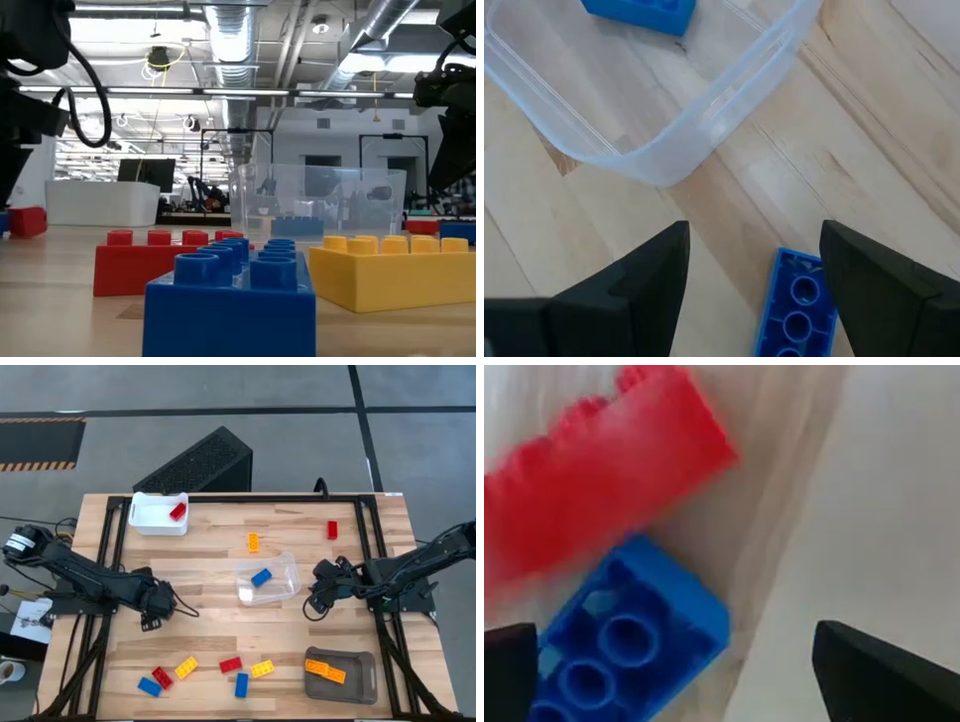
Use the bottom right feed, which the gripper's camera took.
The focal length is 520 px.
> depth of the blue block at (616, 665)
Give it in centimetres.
It's 11.7 centimetres away.
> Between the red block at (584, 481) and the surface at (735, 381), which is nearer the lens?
Should be the red block at (584, 481).
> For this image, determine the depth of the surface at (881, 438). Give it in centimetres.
Approximately 13.0 centimetres.
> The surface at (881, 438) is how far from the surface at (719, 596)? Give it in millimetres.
Somewhere around 55 millimetres.
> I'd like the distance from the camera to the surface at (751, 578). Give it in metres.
0.139 metres or so.
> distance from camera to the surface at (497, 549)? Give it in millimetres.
Around 108 millimetres.
